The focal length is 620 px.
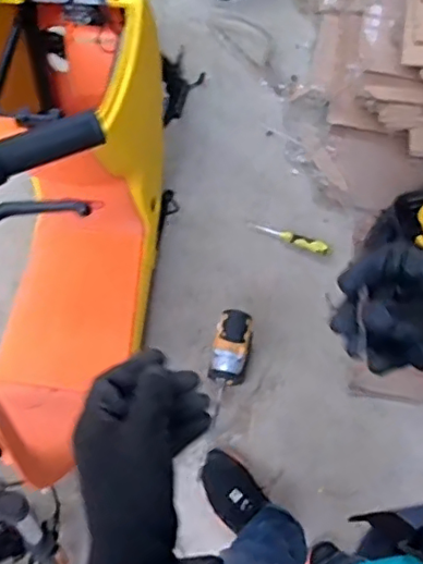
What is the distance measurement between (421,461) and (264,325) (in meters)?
0.421

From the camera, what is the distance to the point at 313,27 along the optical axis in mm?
1586

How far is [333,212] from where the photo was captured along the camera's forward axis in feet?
4.733

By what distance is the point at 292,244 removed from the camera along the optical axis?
141.8cm

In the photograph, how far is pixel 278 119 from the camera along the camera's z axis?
4.968 feet

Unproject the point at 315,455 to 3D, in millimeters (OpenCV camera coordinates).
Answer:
(215, 358, 1286)

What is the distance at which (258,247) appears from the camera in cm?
143.2

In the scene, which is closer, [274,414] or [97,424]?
[97,424]

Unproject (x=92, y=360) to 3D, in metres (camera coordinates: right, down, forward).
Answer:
(-0.238, 0.157, 1.253)

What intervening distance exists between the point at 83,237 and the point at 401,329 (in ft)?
3.073

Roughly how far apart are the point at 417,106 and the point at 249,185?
1.396ft

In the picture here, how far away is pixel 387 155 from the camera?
1.478 meters

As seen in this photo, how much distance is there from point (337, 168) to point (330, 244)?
0.658 ft

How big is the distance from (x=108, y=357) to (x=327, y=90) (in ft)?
2.755

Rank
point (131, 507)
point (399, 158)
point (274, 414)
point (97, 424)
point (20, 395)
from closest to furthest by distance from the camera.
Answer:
point (131, 507), point (97, 424), point (20, 395), point (274, 414), point (399, 158)

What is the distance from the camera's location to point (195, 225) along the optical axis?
141.8cm

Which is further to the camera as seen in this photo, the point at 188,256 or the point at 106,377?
the point at 188,256

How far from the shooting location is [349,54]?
155.8 cm

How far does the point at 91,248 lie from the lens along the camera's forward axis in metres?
1.238

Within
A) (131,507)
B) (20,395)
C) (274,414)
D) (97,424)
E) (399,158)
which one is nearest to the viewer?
(131,507)

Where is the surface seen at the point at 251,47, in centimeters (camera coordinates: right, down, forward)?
(10.3, -61.1, 156.5)

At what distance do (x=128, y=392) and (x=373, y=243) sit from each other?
3.298 feet
